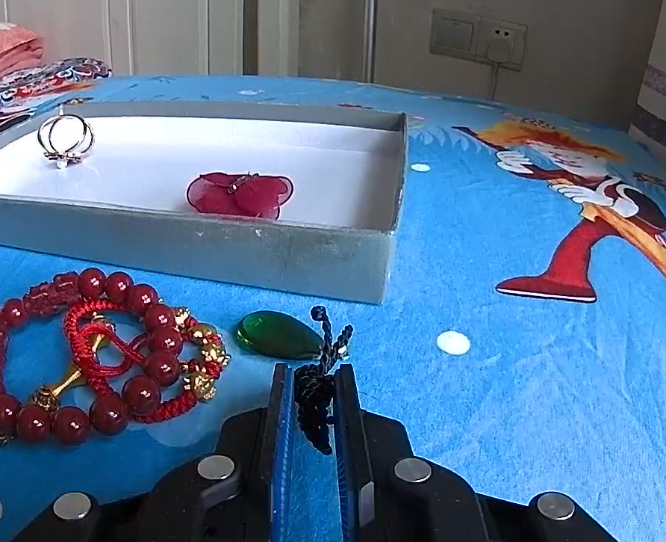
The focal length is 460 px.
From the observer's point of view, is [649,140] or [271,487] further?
[649,140]

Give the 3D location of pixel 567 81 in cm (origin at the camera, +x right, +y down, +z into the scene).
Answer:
(42.5, -33.8, 70.2)

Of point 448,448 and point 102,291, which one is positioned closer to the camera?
point 448,448

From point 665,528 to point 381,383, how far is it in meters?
0.107

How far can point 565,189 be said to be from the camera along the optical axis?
29.7cm

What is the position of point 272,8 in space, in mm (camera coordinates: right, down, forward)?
(-110, -499, 772)

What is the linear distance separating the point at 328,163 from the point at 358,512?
253 millimetres

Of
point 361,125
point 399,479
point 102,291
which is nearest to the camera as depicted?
point 399,479

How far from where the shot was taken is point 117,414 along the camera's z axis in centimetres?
11.4

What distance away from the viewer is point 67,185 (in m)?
0.262

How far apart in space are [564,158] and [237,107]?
27.5cm

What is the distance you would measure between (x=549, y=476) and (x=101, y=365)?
0.142 m

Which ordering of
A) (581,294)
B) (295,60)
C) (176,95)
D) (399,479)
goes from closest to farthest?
(399,479), (581,294), (176,95), (295,60)

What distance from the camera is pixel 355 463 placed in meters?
0.075

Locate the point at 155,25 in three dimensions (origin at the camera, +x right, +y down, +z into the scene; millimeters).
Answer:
(-403, -565, 898)

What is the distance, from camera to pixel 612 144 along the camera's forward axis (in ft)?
1.418

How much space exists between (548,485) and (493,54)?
799 mm

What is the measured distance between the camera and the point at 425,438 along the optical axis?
129mm

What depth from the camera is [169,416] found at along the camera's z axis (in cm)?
12.8

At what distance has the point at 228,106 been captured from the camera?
0.314 meters

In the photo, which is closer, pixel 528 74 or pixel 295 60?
pixel 528 74

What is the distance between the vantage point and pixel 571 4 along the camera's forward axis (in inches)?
24.76

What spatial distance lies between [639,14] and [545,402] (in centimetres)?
80.9
